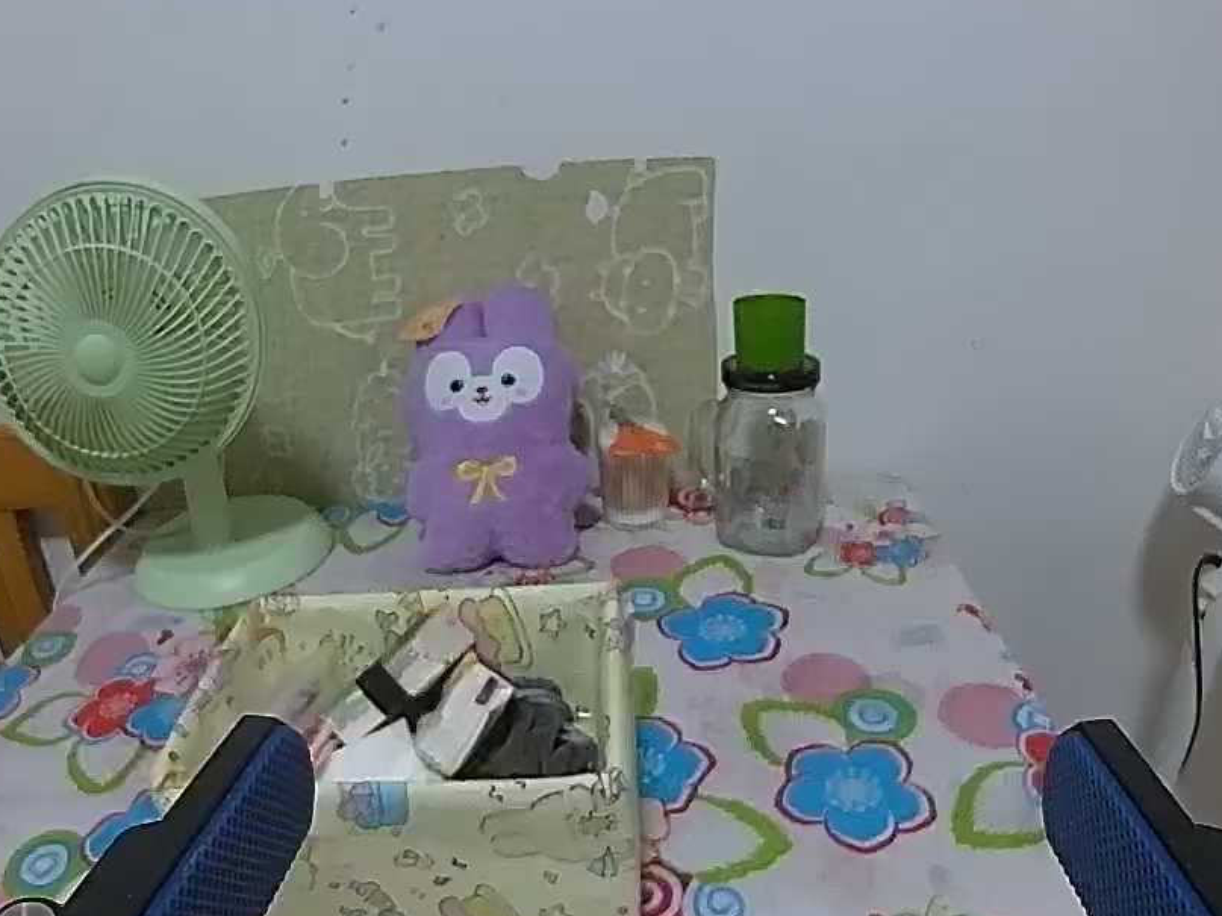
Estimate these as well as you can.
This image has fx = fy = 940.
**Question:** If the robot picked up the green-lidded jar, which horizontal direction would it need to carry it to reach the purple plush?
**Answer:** left

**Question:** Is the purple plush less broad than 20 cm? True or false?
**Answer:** true

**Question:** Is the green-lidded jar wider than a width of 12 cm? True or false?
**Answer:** false

